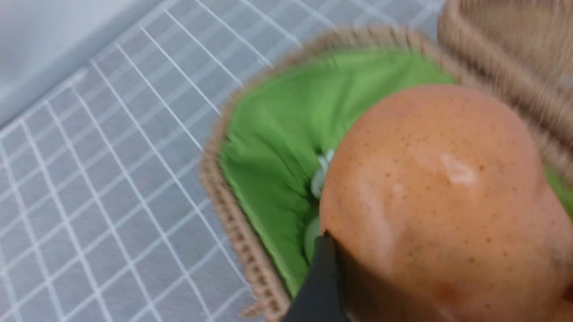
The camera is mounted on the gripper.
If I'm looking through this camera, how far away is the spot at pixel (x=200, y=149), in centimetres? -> 42.5 centimetres
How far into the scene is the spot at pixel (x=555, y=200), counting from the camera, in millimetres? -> 97 millimetres
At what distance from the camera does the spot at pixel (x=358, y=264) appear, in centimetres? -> 10.0 centimetres
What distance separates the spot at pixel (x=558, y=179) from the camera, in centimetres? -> 19.3 centimetres
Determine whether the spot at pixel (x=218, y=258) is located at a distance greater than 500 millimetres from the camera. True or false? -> false
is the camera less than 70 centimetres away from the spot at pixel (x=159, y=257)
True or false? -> true
